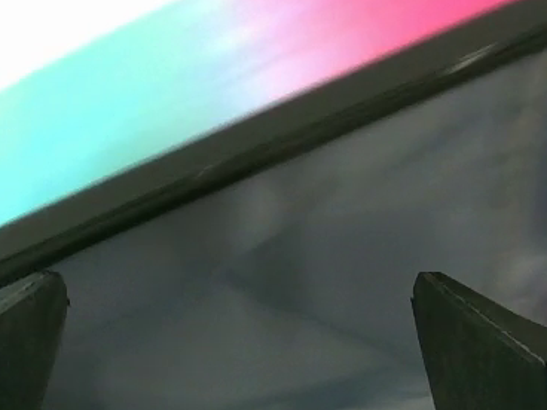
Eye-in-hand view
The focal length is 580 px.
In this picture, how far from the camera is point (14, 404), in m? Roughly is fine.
About 0.12 metres
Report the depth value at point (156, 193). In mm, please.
About 146 millimetres
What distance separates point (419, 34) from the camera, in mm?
About 142 millimetres
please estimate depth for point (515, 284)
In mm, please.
About 459 millimetres
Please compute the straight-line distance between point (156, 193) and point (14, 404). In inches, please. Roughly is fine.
About 2 inches
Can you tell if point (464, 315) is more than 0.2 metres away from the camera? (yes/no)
No
